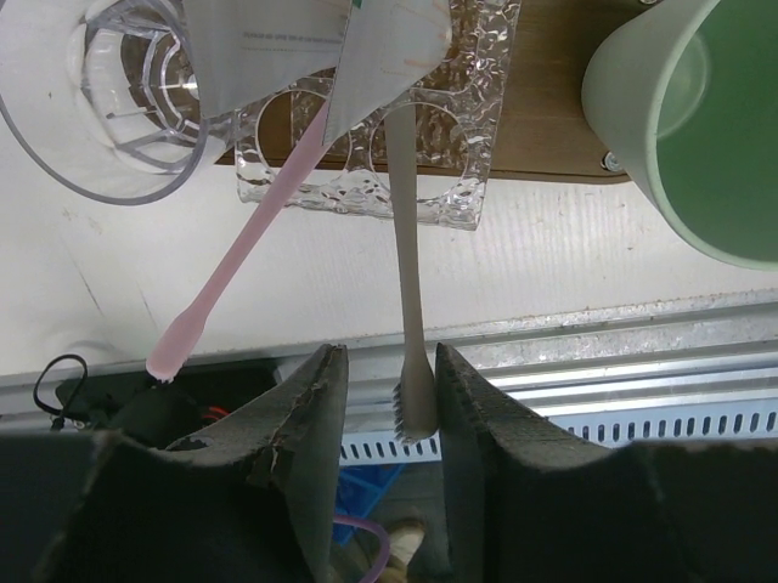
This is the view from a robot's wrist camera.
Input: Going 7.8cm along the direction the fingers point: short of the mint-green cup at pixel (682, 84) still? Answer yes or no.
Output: Yes.
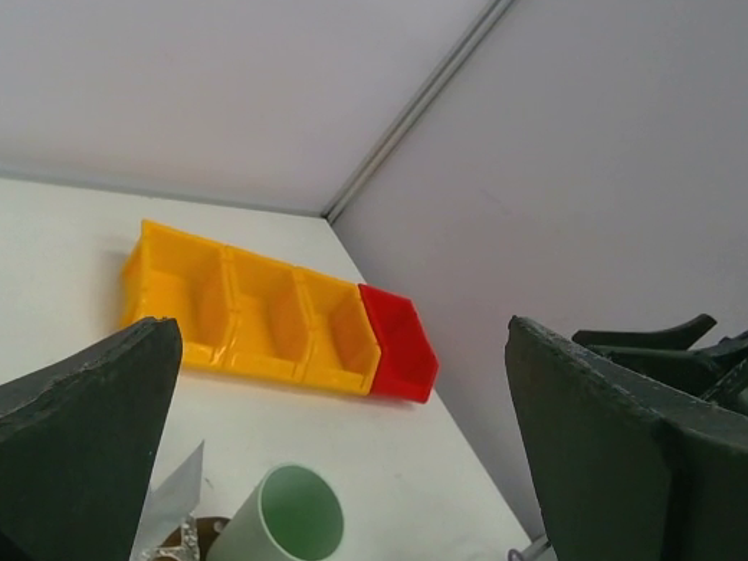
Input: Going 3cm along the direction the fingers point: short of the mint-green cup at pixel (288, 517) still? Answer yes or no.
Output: Yes.
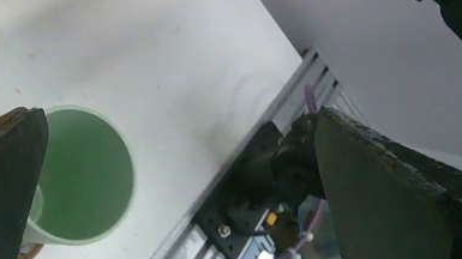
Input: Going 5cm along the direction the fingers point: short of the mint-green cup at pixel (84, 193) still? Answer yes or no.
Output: Yes.
